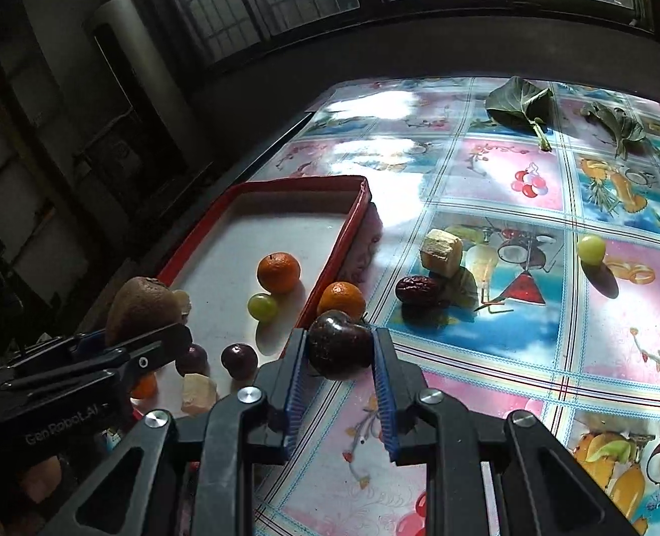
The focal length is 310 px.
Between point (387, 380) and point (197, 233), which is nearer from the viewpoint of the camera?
point (387, 380)

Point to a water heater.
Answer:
(140,56)

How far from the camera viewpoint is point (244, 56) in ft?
4.619

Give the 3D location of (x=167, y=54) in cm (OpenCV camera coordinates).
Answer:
(-102.1, -131.6, 137.7)

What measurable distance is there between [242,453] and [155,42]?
7.015 feet

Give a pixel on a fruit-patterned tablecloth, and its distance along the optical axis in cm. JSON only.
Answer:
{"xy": [516, 242], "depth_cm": 21.5}

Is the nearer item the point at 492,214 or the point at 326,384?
the point at 326,384

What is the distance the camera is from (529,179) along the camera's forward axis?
252 mm

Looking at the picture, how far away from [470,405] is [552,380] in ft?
0.179

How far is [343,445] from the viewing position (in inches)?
6.52

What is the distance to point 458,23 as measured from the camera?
80.0cm

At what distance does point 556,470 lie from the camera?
1.74 inches

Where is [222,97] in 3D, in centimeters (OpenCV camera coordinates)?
(-64.4, -100.7, 156.0)

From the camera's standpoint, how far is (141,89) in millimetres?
1295

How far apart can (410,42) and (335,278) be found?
1.183m

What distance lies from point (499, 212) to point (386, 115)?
29.2cm

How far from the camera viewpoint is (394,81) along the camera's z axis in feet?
1.672

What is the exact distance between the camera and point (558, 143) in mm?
275

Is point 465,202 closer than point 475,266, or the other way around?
point 475,266
